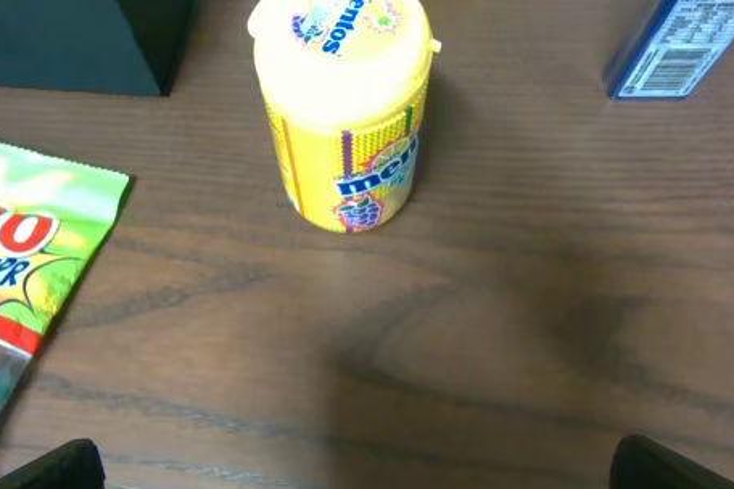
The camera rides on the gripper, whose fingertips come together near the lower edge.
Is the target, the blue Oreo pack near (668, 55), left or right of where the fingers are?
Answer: From what I can see, right.
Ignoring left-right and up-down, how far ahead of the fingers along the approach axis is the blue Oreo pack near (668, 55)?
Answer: About 7.0 in along the axis.
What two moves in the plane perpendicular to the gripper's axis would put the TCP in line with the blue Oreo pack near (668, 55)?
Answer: It's 5.5 in to the right and 2.7 in up in the gripper's frame.
